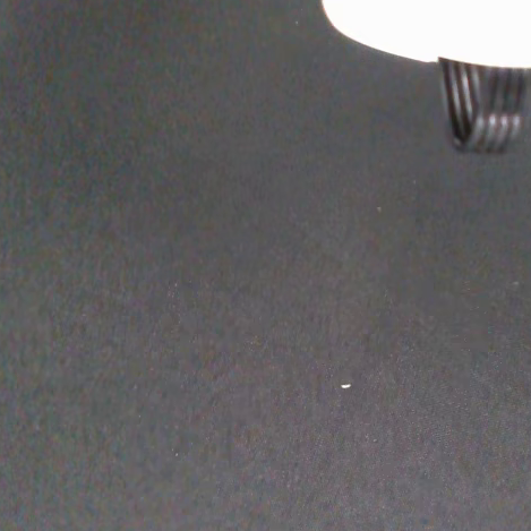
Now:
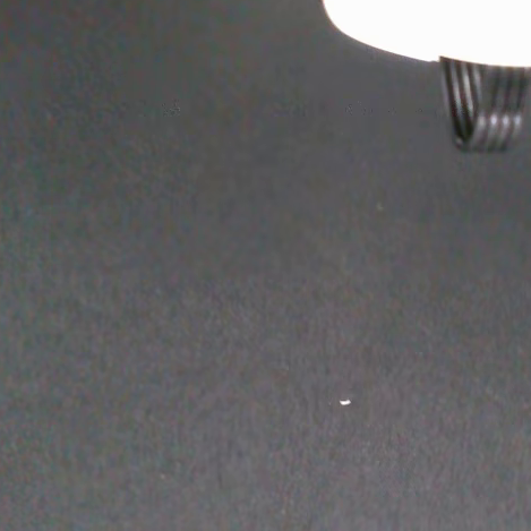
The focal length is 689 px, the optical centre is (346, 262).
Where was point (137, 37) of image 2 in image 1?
[160, 54]
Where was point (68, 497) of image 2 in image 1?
[88, 475]
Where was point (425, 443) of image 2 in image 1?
[418, 423]
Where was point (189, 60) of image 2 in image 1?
[207, 75]
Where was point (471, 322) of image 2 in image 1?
[460, 312]
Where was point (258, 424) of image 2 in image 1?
[266, 405]
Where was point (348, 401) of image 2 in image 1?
[348, 384]
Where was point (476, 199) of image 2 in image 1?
[465, 202]
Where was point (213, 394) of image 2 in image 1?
[225, 378]
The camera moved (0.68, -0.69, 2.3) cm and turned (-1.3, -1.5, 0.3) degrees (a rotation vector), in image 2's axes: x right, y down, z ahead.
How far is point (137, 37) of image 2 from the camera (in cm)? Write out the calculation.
In image 1: (160, 54)
Lens distortion: small
With the camera's turn undone = (160, 54) rotated by (1.3, 1.5, -0.3) degrees = (177, 39)
Shift in x = 177 - 137 = 40 px
Pixels from centre = 177 - 346 = -169 px
Depth = (focal length * move right - pixels from centre * move ahead) / shift = (689 * 0.68 - (-169) * 2.3) / 40 = (468.52 - (-388.7)) / 40 = 857.22 / 40 = 21.4 cm
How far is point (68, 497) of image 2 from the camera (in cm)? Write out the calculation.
In image 1: (88, 475)
Lens distortion: small
With the camera's turn undone = (88, 475) rotated by (1.3, 1.5, -0.3) degrees = (111, 457)
Shift in x = 111 - 68 = 43 px
Pixels from centre = 111 - 346 = -235 px
Depth = (focal length * move right - pixels from centre * move ahead) / shift = (689 * 0.68 - (-235) * 2.3) / 43 = (468.52 - (-540.5)) / 43 = 1009.02 / 43 = 23.5 cm
